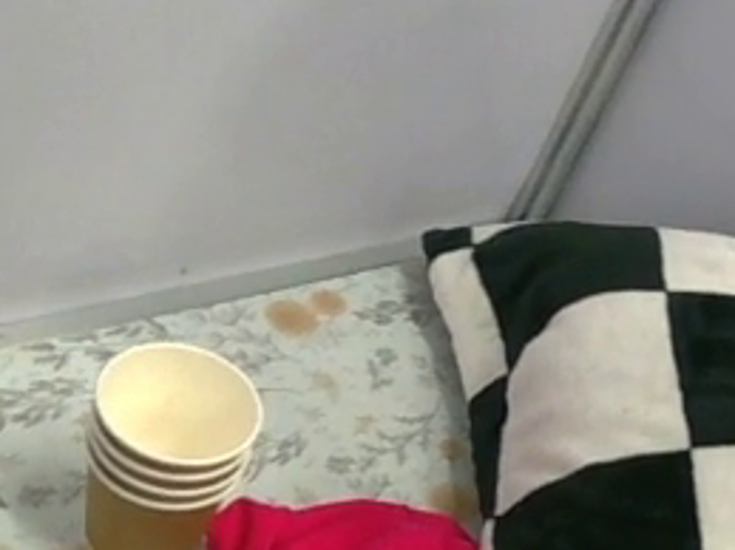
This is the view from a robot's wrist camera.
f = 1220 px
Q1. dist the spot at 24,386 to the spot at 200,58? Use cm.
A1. 24.2

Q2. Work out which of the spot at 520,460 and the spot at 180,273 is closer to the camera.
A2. spot at 520,460

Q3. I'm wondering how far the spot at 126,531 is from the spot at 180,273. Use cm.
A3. 29.0

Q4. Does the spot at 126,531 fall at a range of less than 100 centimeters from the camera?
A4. Yep

